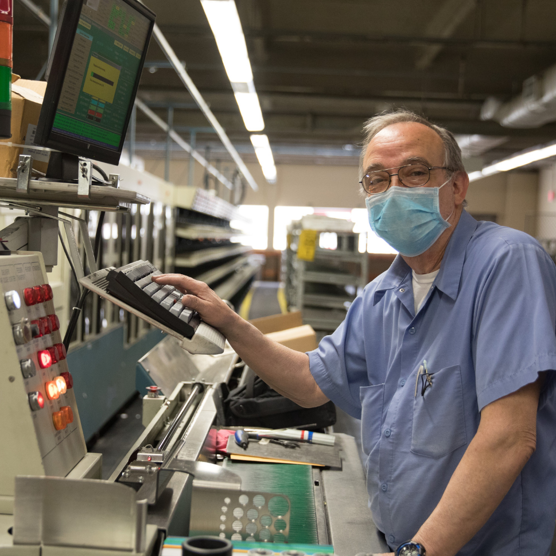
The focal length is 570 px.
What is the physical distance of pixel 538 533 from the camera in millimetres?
1238

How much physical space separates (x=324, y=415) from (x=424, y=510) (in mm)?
873

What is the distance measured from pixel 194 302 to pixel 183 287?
0.10 m

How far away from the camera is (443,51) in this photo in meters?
8.27

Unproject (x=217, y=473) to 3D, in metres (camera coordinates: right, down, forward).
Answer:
(-0.13, 0.40, 1.16)

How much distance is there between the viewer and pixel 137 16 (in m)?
1.43

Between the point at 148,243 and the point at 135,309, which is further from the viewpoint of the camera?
the point at 148,243

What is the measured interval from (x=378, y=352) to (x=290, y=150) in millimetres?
12376

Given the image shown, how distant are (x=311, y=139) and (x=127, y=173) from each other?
25.2 feet

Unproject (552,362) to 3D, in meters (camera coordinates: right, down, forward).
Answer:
(0.53, 0.16, 1.10)

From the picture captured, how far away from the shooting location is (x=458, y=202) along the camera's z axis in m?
1.53

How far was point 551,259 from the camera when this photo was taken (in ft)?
4.04

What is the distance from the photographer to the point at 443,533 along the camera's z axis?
3.59 feet

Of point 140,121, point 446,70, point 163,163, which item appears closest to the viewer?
point 446,70

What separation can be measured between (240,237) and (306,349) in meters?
13.4

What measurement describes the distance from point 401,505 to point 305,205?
59.2ft

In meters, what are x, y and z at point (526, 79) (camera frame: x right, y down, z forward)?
(3.79, -3.03, 8.72)

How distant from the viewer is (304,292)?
6.88m

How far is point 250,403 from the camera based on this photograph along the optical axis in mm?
2132

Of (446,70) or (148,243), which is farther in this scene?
(446,70)

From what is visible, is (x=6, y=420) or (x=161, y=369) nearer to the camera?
(x=6, y=420)

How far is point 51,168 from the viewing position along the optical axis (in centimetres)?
129

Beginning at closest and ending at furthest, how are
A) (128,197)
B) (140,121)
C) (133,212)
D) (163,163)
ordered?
(128,197) → (133,212) → (140,121) → (163,163)
